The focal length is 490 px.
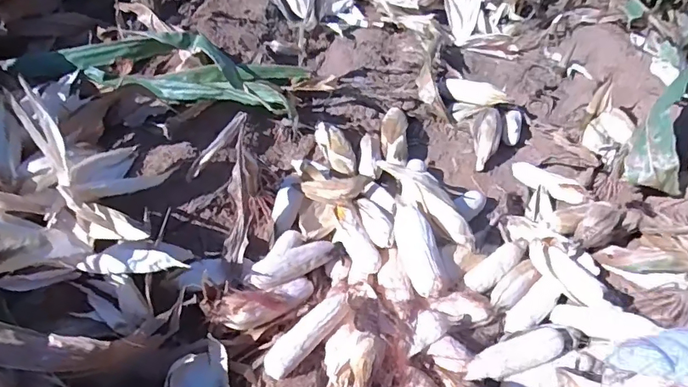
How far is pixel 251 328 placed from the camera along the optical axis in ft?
2.858

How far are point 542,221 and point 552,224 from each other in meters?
0.031

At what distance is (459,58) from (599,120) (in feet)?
1.730

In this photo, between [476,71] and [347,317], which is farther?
[476,71]

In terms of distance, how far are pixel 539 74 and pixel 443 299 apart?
3.365ft

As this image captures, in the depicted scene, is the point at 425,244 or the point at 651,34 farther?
the point at 651,34

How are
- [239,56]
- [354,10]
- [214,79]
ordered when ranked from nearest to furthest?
[214,79]
[239,56]
[354,10]

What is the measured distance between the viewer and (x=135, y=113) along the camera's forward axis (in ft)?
3.982

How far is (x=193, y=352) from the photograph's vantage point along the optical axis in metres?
0.820

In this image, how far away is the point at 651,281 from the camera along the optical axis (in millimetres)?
996

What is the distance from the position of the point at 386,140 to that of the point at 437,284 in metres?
0.468

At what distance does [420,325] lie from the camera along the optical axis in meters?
0.886

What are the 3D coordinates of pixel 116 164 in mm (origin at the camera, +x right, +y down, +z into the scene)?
(-498, -64, 1069)

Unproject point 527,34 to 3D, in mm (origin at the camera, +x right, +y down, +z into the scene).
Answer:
(680, -589, 1804)

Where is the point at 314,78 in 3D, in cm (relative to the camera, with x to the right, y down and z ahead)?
(-8.2, -32.3, 137.0)

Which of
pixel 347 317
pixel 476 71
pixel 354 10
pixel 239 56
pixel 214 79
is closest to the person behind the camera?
pixel 347 317

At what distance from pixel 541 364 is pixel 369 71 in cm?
103.6

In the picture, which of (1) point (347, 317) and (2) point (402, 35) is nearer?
(1) point (347, 317)

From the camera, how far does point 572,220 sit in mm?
1101

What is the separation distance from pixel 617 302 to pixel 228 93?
0.982 meters

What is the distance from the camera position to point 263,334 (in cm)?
87.4

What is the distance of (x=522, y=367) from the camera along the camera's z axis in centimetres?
83.3

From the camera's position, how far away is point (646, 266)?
0.952 m
